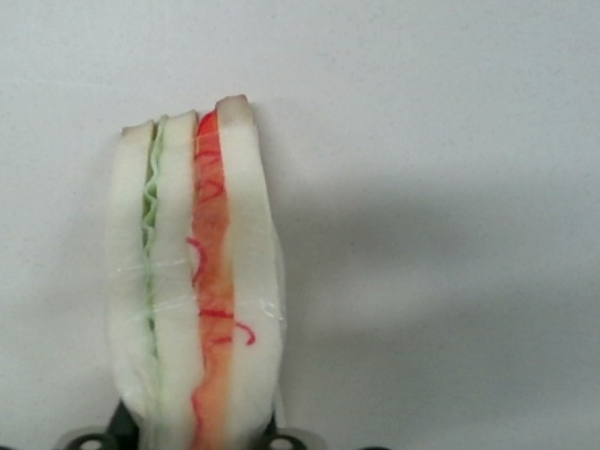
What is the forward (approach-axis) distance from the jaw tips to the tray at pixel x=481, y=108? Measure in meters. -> roughly 0.044 m
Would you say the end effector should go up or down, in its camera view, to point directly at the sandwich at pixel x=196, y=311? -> up
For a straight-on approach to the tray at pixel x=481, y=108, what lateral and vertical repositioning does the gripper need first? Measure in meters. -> right 0.100 m, up 0.093 m
